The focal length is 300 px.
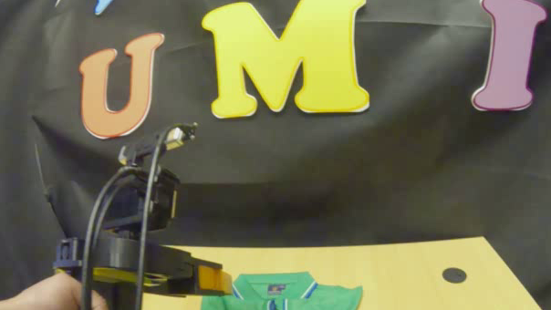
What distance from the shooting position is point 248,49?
613 mm

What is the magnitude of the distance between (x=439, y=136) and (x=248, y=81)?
1.385 ft

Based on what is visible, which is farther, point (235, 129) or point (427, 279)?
point (235, 129)

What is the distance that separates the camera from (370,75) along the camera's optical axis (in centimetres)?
56.9

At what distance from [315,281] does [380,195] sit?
0.26m

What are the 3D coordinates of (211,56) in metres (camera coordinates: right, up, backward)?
(-0.152, 0.257, -0.636)

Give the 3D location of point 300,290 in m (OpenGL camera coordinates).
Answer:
(0.038, -0.273, -0.488)

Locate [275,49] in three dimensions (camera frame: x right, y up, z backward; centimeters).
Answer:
(-1.0, 25.2, -59.9)

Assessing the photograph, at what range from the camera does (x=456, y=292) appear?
41.5cm

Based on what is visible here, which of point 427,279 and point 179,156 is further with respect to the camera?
point 179,156

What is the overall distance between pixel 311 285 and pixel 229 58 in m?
0.55

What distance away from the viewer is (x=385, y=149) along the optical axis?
0.60 m

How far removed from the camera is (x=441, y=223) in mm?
619

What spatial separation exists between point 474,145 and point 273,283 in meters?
0.54

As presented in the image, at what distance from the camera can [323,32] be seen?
1.856 ft

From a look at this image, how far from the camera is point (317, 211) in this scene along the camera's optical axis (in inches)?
26.74

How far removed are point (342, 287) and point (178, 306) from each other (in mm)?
322

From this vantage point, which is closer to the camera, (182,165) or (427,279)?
(427,279)

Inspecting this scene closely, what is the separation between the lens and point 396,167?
24.00 inches

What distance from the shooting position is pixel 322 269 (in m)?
0.56

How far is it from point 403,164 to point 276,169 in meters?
0.28
